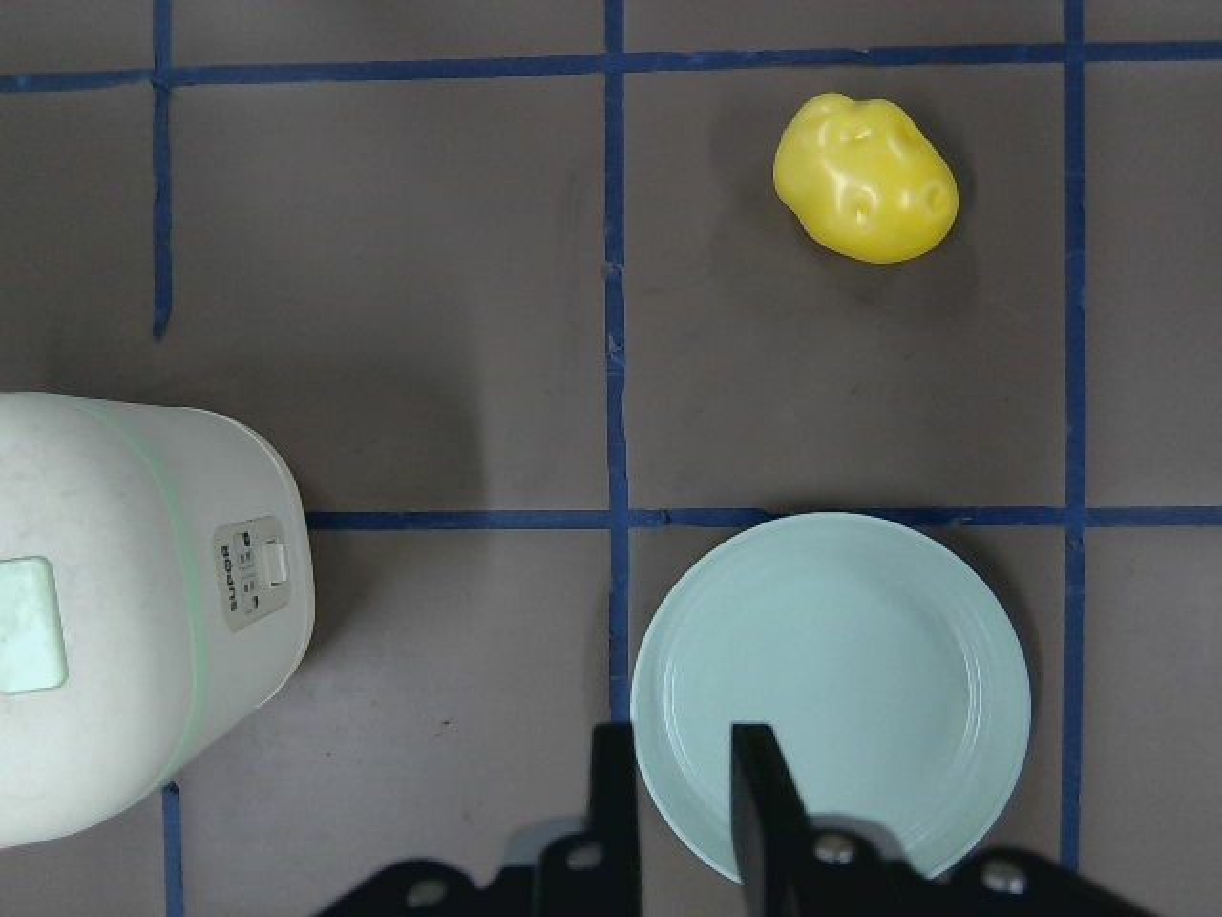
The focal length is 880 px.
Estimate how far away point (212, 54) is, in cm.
47.5
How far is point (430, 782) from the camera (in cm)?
48.3
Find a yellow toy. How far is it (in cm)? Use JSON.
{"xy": [867, 178], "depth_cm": 41.9}
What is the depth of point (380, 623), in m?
0.481
